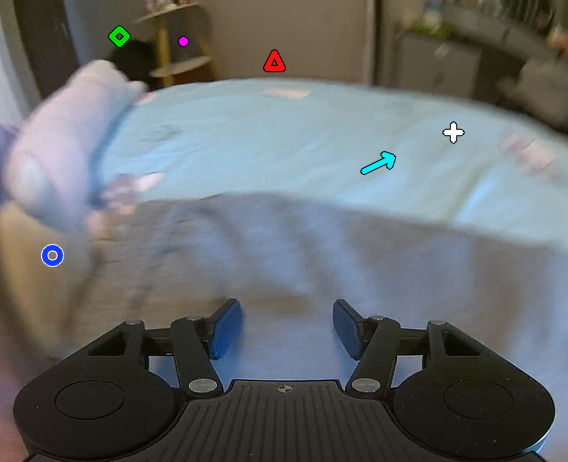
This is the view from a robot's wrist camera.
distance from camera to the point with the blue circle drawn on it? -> Around 15.3cm.
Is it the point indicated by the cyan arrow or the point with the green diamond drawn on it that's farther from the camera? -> The point with the green diamond drawn on it is the more distant one.
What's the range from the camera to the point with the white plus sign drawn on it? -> Roughly 32.8cm.
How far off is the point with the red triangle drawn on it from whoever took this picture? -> That's 147.5cm.
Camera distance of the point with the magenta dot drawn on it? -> 137.6cm, roughly.
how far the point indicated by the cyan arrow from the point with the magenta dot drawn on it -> 173.0cm or so.
